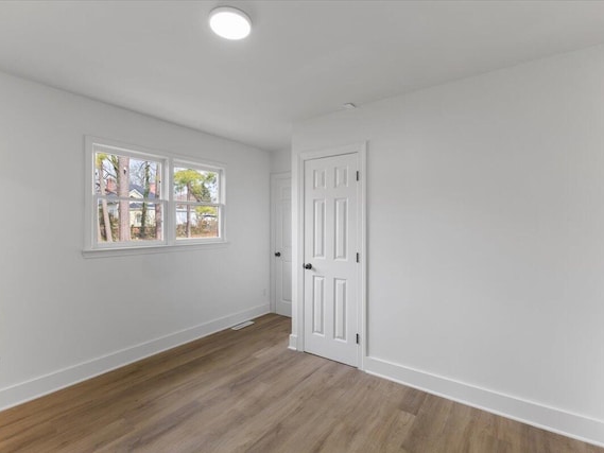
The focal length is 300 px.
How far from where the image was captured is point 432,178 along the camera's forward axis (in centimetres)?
262

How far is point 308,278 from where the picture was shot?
3.38 meters

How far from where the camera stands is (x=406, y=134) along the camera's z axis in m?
2.74

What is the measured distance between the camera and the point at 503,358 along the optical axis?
230 centimetres

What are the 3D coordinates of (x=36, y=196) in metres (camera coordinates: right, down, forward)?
(-2.26, -0.25, 2.46)

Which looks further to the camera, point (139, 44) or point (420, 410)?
point (420, 410)

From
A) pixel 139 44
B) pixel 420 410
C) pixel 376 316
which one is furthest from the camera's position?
pixel 376 316

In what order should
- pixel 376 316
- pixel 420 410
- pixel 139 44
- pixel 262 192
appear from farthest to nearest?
pixel 262 192, pixel 376 316, pixel 420 410, pixel 139 44

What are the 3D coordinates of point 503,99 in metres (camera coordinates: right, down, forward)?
(1.55, -0.98, 2.32)

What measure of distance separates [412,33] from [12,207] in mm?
3240

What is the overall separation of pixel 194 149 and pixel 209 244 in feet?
4.10

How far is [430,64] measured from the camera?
2.23 meters

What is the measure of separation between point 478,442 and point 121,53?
11.9 ft

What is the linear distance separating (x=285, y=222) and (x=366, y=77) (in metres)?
2.70

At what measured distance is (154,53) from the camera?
2.06 metres

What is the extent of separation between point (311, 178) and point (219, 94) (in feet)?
4.15

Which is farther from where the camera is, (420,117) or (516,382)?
(420,117)

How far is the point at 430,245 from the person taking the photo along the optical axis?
2.62 m

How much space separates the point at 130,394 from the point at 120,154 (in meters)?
2.32

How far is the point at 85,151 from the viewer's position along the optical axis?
2749 mm

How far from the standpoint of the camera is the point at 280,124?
3547mm

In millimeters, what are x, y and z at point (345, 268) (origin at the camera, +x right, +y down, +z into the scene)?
(451, 443, 3106)

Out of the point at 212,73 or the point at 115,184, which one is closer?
the point at 212,73
